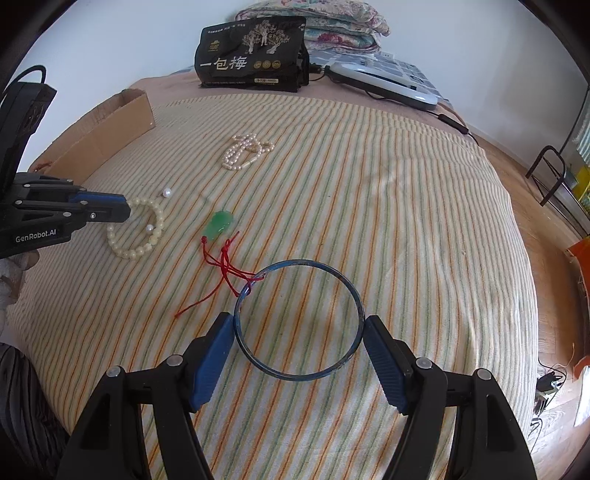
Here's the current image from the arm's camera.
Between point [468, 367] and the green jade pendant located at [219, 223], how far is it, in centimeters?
21.2
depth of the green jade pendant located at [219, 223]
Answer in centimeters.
16.7
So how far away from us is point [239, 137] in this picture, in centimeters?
22.1
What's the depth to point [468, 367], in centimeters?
10.9
